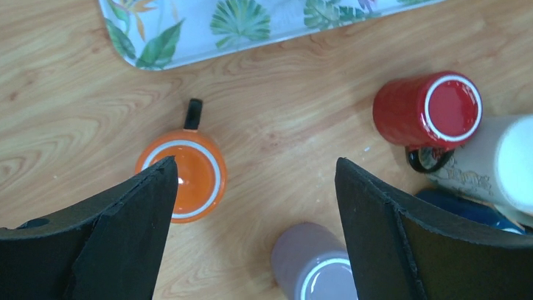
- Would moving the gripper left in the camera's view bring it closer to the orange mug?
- Yes
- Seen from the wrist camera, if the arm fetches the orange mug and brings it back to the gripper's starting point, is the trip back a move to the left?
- No
